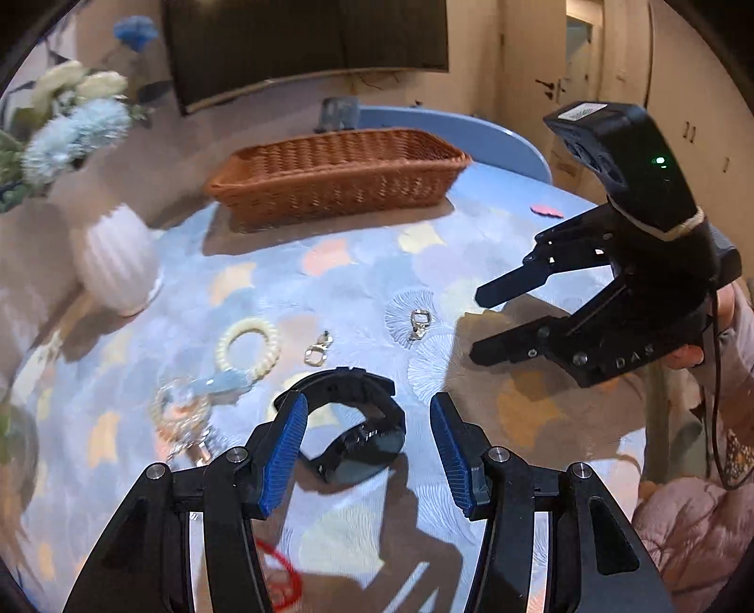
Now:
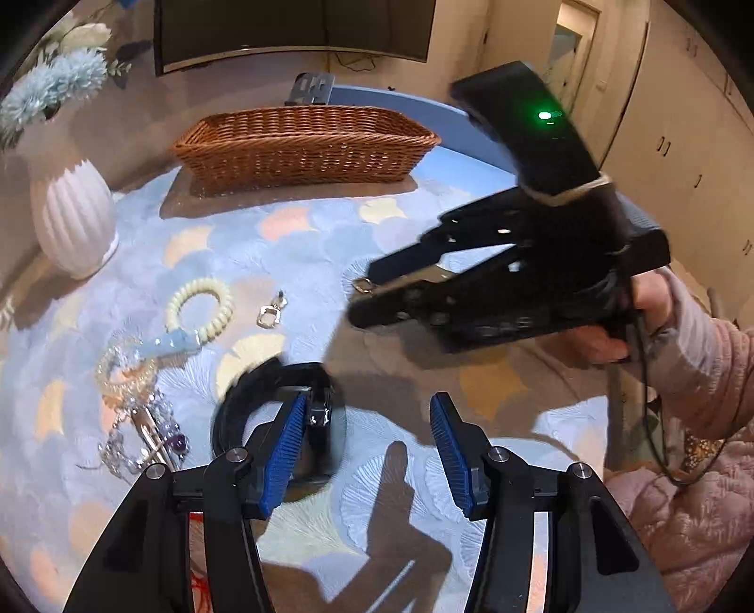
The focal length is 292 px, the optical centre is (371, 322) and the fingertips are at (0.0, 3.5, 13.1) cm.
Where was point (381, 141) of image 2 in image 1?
[413, 167]
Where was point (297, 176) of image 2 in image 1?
[334, 208]
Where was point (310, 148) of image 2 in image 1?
[345, 180]
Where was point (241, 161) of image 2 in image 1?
[278, 197]
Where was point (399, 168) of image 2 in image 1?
[434, 192]
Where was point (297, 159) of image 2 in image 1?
[332, 191]
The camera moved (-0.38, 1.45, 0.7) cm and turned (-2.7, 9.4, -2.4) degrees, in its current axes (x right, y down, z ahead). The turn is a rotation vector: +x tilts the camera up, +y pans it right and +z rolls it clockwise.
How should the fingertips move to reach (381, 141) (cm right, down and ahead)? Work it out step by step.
In image 1: (413, 167)
Lens distortion: too large to triangulate
Estimated depth ≈ 24.4 cm
Right of the camera ≈ 1.0 cm
Down from the camera ≈ -17.6 cm
Offset = (right, down, depth) - fingertips = (1.0, -17.6, 24.4) - (0.0, 3.5, 13.1) = (1.0, -21.1, 11.3) cm
Is that point where the fingertips would close? no
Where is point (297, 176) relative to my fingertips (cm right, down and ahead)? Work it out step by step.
In image 1: (334, 208)
Lens distortion: too large to triangulate
Estimated depth ≈ 27.4 cm
Right of the camera ≈ -7.8 cm
Down from the camera ≈ -15.4 cm
Offset = (right, down, depth) - fingertips = (-7.8, -15.4, 27.4) - (0.0, 3.5, 13.1) = (-7.8, -18.9, 14.3) cm
Is that point where the fingertips would close? no
